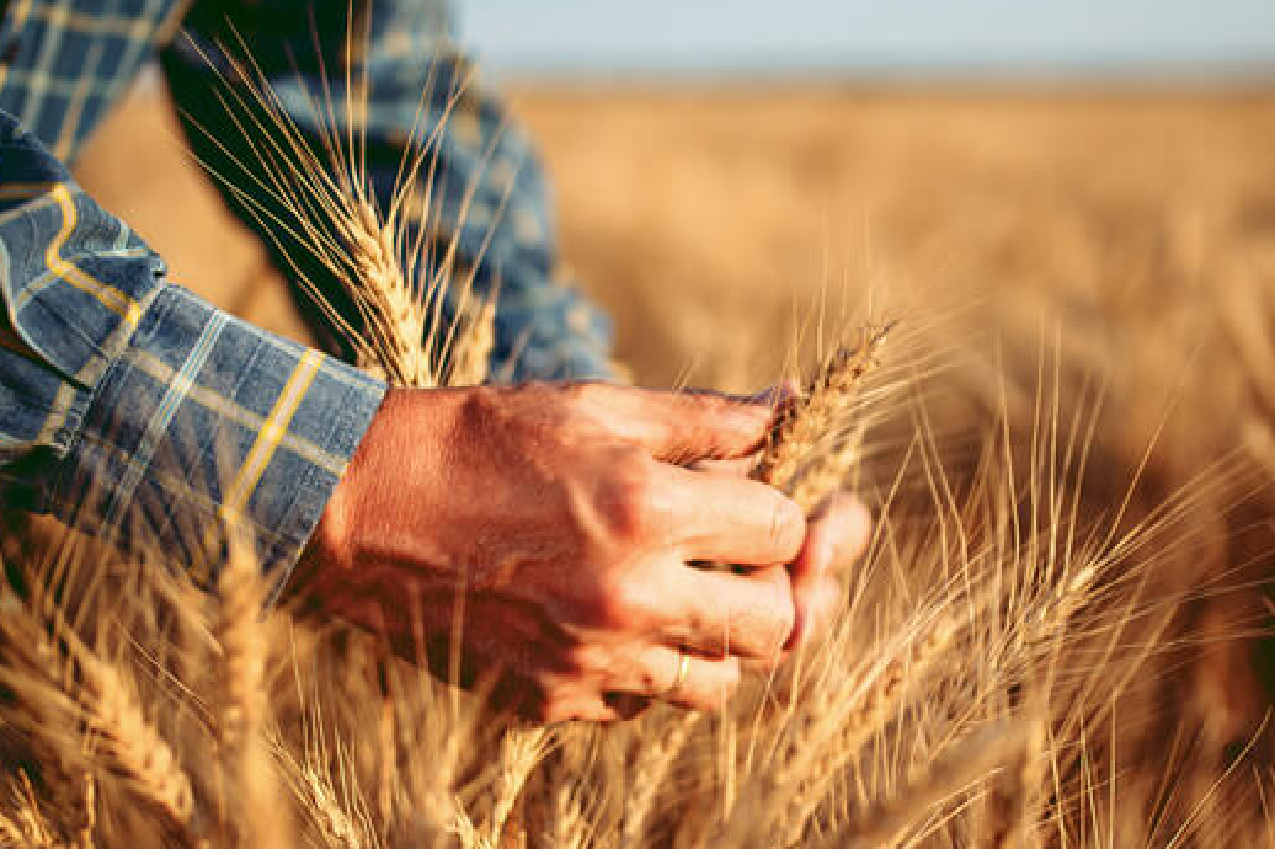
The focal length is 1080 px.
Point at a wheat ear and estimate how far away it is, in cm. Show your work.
Position in the image: (818, 409)
Edges: (761, 478), (882, 326)
Span in the image = √((882 − 761)² + (478 − 326)²) = 194 px
Real span ≈ 5.7 cm
Depth = focal length × real span / span in the image = 1080 × 5.7 / 194 = 31.7 cm
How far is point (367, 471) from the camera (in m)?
0.312
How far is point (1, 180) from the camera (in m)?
0.311
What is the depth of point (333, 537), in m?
0.314
